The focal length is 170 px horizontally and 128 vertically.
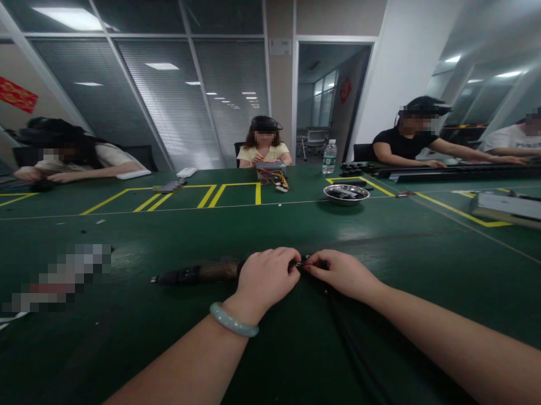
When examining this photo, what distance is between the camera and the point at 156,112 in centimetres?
255.4

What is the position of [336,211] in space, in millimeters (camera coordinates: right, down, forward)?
(229, 40, 584)

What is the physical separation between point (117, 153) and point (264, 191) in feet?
3.471

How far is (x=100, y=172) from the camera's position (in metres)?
1.123

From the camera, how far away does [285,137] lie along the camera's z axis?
8.139 feet

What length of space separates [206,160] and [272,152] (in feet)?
7.056

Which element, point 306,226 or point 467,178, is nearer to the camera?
point 306,226

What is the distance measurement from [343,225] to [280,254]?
0.928ft

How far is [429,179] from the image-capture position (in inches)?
30.38

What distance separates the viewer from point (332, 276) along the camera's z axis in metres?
0.293

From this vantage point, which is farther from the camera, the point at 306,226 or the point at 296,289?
the point at 306,226

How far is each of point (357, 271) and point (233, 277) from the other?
0.707 feet

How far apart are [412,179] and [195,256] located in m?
0.971

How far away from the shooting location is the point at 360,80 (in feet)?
7.057

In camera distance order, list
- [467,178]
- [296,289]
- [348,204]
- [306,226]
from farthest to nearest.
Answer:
[467,178] > [348,204] > [306,226] > [296,289]

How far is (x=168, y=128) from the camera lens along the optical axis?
2.767 metres

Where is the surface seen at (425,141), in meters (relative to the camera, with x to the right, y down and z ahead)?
(1.111, -0.583, 1.167)

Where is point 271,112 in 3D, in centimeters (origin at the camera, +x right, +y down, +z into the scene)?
(2.7, -164.1, 237.3)

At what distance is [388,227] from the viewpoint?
478mm

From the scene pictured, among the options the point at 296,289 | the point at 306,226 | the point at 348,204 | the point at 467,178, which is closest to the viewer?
the point at 296,289

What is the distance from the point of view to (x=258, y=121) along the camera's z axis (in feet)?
3.800

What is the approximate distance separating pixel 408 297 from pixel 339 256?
11.1 centimetres
